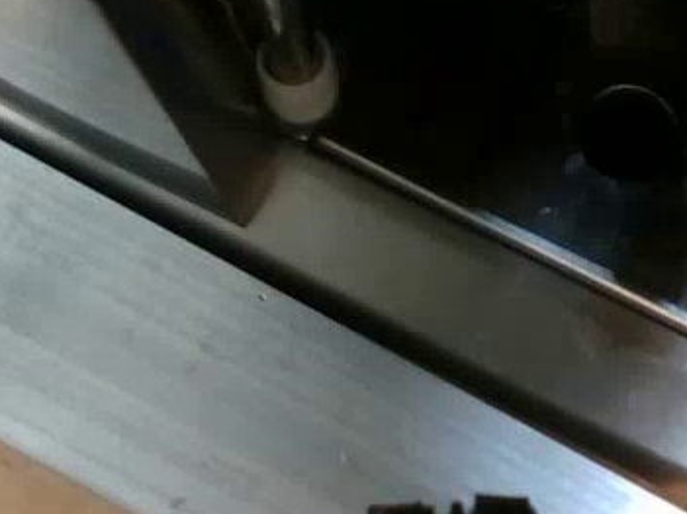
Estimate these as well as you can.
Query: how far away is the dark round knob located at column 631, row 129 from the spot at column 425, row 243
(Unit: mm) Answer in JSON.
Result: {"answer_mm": 45}
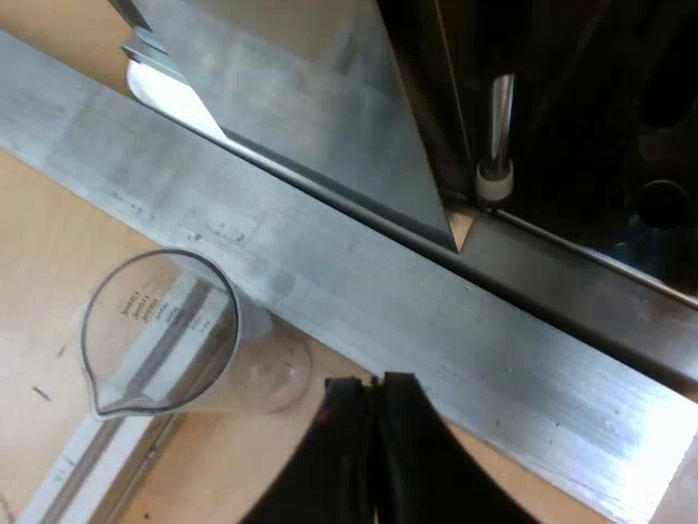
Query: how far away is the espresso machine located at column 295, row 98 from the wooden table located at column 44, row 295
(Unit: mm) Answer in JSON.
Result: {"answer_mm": 203}
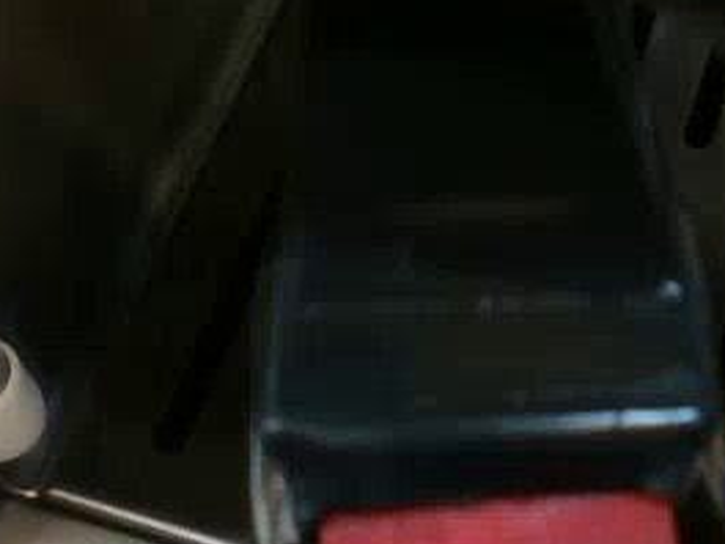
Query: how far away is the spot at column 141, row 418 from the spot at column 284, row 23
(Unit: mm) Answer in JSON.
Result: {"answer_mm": 80}
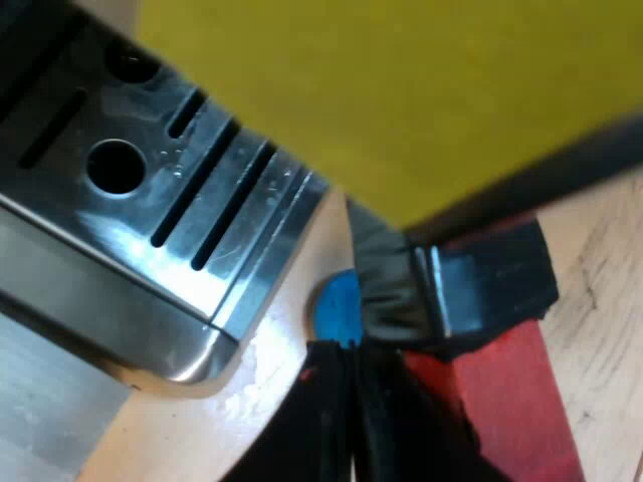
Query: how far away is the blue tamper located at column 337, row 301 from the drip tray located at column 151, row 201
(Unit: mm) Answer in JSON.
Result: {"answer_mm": 100}
